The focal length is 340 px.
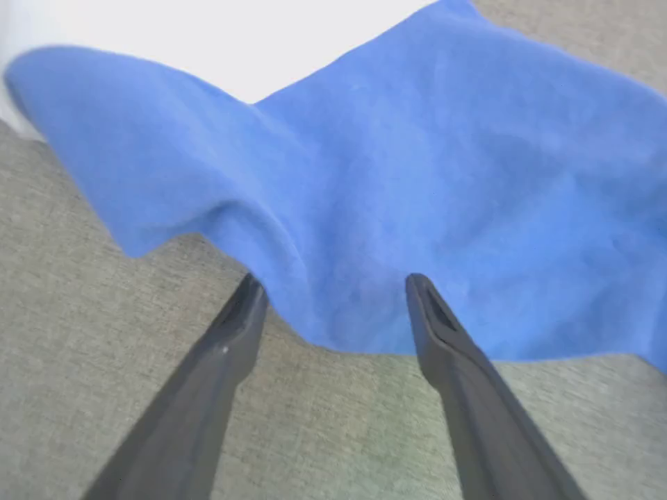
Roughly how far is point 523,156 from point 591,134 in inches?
1.00

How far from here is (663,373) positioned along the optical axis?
124 mm

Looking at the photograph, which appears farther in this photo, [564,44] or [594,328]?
[564,44]

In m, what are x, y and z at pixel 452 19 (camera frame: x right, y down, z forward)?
(0.045, -0.086, 0.128)

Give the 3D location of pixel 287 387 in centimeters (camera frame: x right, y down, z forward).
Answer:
(-1.5, 4.6, 11.4)

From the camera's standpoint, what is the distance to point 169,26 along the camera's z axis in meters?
0.12

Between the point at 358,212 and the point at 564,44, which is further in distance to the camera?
the point at 564,44

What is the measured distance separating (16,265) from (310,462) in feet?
0.39

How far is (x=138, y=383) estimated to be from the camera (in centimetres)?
11.0

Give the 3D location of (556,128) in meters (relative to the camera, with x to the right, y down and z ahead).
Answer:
(0.080, -0.043, 0.123)

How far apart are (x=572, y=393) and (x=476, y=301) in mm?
47

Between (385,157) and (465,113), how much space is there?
0.04m

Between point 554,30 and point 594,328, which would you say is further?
point 554,30

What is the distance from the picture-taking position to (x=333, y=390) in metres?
0.12

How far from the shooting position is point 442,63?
126 millimetres

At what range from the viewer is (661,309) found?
12.3 cm

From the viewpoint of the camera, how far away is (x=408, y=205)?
12.0cm

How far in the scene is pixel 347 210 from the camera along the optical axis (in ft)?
0.38

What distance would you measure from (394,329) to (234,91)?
0.10 meters

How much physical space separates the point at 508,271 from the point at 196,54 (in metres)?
0.13

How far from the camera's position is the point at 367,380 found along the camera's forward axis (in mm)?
116
